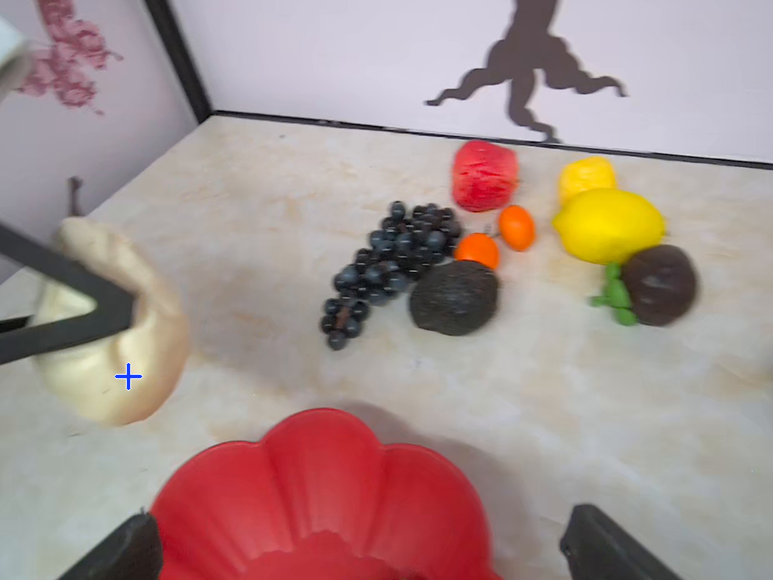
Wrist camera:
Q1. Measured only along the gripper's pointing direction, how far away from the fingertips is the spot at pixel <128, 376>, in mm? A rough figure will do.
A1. 86 millimeters along the approach axis.

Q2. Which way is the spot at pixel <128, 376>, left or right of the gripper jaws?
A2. I'm going with left.

